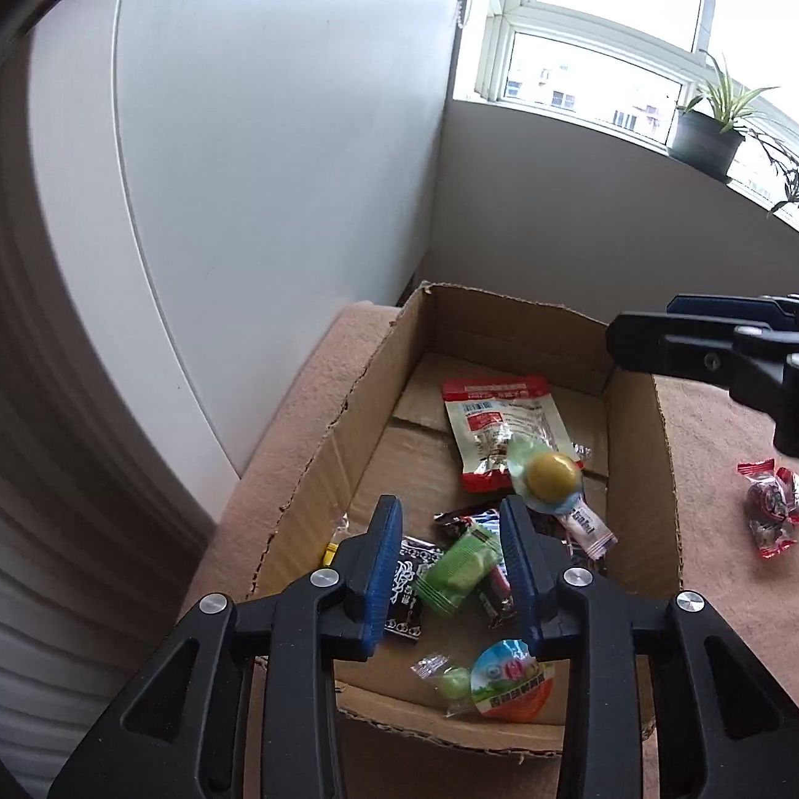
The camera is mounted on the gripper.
[request] Look at the potted plant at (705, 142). Is the cardboard box at (391, 442) farther from the camera than that, or closer?
[reply] closer
[request] For the cardboard box at (391, 442) to end up at the yellow ball candy, does it shift right or left?
[reply] right
[request] Relative to the green packet at (463, 567), where is the cardboard box at (391, 442) along the camera's left/right, up/down and forward/back axes? Give it in m.
[reply] 0.04 metres left, then 0.05 metres up, then 0.08 metres forward
